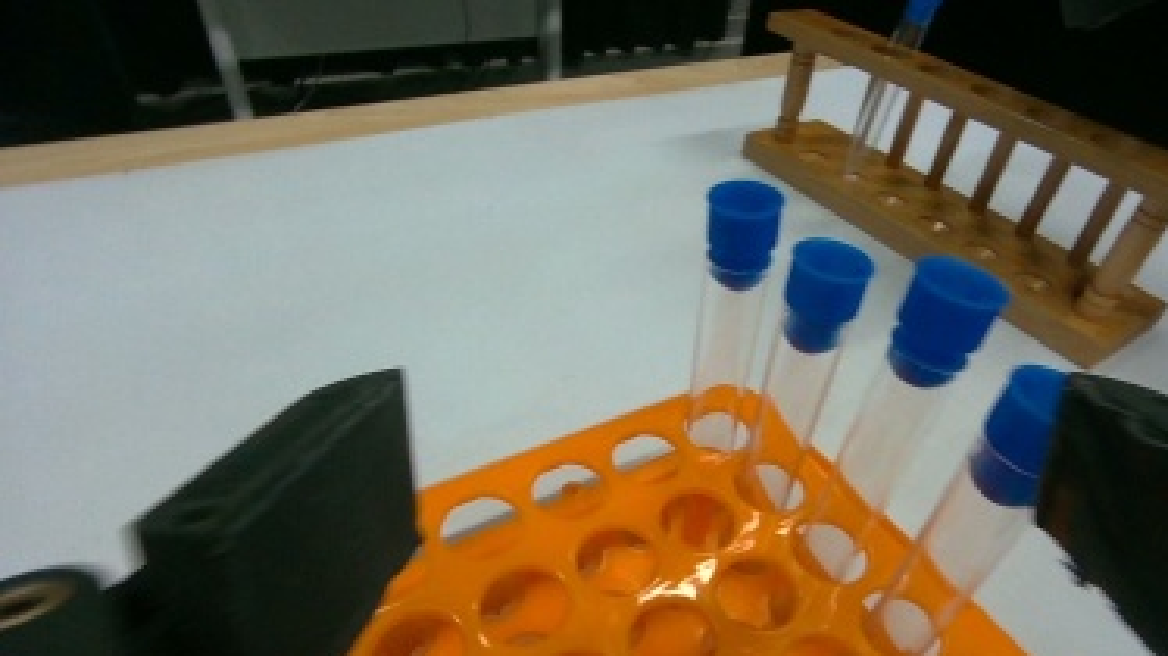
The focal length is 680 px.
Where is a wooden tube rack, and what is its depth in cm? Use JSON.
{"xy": [1078, 304], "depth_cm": 31.1}
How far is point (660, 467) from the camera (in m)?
0.19
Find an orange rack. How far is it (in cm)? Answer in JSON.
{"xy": [626, 616], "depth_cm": 14.1}
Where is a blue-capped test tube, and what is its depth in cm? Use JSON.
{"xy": [829, 276], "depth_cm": 12.8}
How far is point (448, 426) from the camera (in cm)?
24.1
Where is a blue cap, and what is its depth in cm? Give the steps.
Pixel: (954, 304)
Opposite edges: (911, 383), (970, 265)
Span in the image = √((970 - 911)² + (383 - 265)²) = 132 px
Physical span ≈ 2.3 cm
Depth = focal length · physical span / span in the image = 680 · 2.3 / 132 = 11.8 cm
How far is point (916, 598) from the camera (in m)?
0.13
